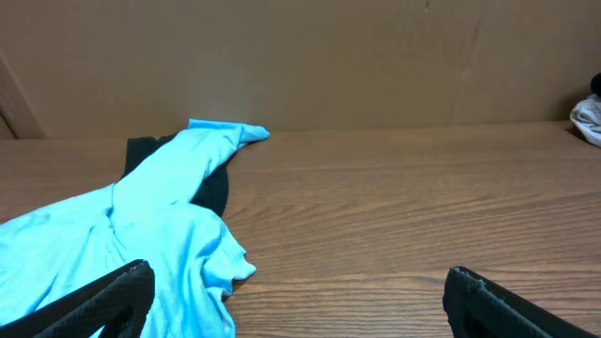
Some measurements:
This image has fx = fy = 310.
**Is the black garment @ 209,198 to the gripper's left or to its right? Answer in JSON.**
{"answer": "left"}

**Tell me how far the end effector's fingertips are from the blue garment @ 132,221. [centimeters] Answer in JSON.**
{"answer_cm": 30}

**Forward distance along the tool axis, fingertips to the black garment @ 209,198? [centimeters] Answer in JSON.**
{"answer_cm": 27}

